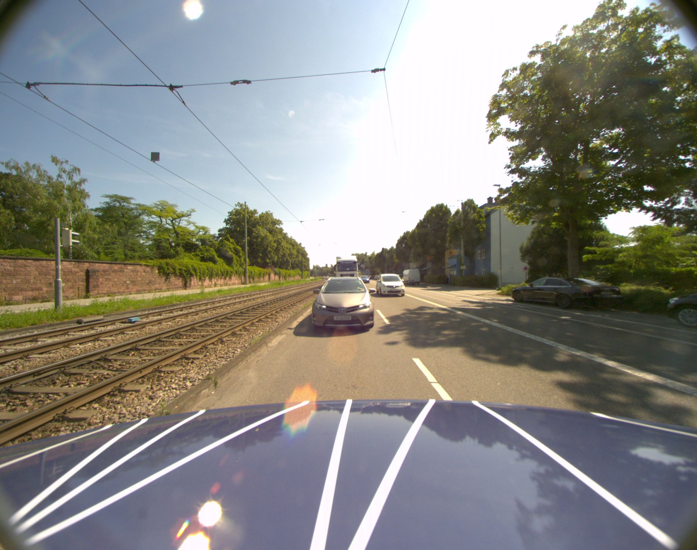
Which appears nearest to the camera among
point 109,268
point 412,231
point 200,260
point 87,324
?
point 87,324

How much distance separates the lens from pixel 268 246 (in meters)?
48.7

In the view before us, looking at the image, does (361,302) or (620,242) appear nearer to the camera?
(361,302)

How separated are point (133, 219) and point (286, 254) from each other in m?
34.8

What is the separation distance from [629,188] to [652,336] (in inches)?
475

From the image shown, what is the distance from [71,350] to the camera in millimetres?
5510

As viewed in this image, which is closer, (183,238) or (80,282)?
(80,282)

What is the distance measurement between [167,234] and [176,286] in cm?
2827

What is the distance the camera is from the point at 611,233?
17.7m

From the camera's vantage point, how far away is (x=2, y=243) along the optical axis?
2536 centimetres

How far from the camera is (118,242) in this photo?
62488 mm

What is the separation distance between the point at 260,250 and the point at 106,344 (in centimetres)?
4445

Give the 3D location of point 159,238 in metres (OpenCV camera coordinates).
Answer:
(-29.37, -6.13, 37.79)

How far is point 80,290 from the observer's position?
13.1 metres

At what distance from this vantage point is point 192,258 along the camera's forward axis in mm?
24192

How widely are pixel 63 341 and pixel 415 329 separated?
958 cm

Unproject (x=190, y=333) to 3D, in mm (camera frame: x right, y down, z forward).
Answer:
(-4622, 1634, 7114)

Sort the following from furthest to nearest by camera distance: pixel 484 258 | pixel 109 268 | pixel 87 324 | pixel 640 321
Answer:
1. pixel 484 258
2. pixel 109 268
3. pixel 640 321
4. pixel 87 324

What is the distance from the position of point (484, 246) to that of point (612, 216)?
68.1ft

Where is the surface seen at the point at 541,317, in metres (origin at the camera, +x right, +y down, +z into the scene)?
(7.32, 1.51, 9.37)

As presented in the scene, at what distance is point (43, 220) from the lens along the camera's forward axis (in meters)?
27.2

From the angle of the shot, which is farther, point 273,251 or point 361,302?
point 273,251

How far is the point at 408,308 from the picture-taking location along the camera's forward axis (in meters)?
11.5
